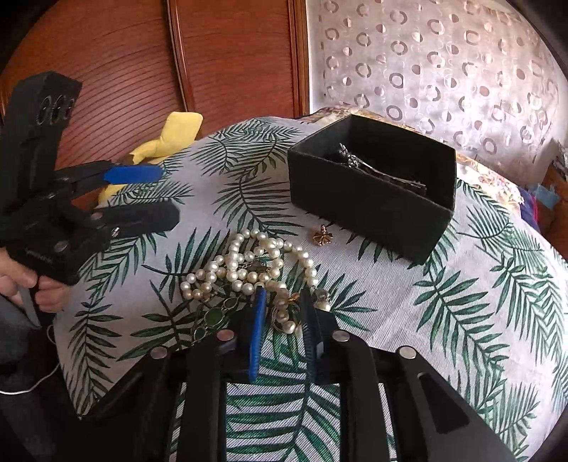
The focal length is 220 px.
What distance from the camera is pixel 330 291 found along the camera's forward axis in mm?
140

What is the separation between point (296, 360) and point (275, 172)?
7.73 inches

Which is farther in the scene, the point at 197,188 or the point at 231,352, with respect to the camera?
the point at 197,188

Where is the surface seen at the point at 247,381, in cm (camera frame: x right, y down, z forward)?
(-1.2, 4.9, 6.4)

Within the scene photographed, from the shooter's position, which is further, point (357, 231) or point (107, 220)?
point (357, 231)

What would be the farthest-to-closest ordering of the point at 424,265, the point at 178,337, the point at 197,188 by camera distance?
1. the point at 197,188
2. the point at 424,265
3. the point at 178,337

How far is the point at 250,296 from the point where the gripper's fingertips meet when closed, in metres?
0.03

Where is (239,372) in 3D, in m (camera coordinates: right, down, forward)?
(-0.015, 0.045, 0.063)

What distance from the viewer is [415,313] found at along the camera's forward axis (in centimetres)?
12.1

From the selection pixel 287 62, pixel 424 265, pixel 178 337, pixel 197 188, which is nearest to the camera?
pixel 178 337

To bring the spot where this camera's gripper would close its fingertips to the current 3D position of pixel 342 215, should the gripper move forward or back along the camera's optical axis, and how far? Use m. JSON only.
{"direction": "forward", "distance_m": 0.037}

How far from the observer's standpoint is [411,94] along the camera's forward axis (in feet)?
4.32

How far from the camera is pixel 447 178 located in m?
0.16

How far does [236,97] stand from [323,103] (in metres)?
1.46

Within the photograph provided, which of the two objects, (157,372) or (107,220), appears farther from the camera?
(107,220)

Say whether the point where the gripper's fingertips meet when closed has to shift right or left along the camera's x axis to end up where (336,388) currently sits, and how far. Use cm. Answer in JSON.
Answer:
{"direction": "right", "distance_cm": 2.8}

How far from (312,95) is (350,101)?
43.6cm

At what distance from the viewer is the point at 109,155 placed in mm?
562

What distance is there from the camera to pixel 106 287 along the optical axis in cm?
15.1

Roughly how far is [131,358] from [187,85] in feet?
2.96

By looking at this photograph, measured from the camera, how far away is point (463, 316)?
0.11 m

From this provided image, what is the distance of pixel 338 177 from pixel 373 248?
61 mm

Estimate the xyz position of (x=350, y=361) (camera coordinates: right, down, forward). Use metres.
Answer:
(0.023, 0.041, 0.062)

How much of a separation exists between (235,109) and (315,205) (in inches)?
37.26

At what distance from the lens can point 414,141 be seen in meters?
0.18

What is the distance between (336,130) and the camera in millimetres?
201

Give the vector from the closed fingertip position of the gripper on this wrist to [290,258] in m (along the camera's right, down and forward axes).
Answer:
(0.004, -0.022, 0.032)
